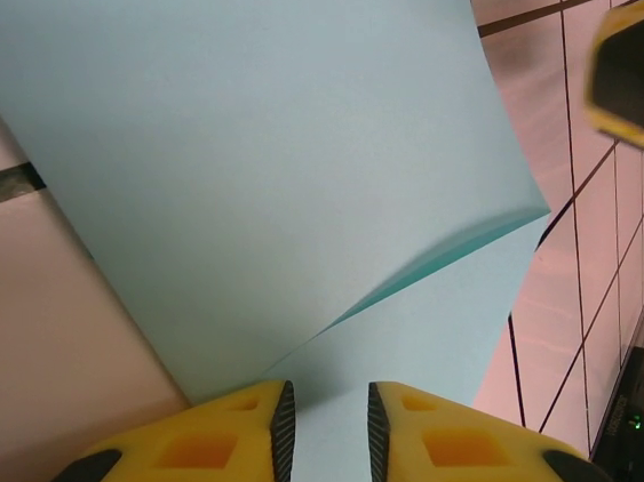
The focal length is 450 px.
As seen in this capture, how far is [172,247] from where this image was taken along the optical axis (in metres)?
0.080

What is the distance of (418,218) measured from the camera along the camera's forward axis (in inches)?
5.41

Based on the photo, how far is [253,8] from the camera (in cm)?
8.9

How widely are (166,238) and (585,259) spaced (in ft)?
0.908

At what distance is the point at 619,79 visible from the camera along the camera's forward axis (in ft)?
0.364

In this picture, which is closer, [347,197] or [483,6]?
[347,197]

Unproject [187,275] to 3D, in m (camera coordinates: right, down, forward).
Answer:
(-0.025, 0.006, 0.083)

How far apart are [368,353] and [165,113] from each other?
0.081 metres

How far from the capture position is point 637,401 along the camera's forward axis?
1.314ft

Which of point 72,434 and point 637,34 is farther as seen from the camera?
point 637,34

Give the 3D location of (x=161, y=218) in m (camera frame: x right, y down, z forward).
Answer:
(-0.028, -0.004, 0.078)

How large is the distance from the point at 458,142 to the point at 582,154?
152 mm

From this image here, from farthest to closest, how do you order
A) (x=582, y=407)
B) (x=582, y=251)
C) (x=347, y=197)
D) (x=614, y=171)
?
(x=614, y=171) > (x=582, y=407) > (x=582, y=251) > (x=347, y=197)

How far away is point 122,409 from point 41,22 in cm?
6.1

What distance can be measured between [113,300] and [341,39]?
0.077 m

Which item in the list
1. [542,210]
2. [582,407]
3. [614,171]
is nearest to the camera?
[542,210]

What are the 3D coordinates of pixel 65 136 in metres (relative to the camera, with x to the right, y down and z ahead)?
(-0.038, -0.015, 0.067)

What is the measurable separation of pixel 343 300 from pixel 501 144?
0.105 m

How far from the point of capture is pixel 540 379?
232mm

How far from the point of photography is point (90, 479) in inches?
2.26

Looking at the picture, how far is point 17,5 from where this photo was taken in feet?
0.201

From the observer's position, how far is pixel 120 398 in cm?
7.6

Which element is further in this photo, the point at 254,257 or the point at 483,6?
the point at 483,6
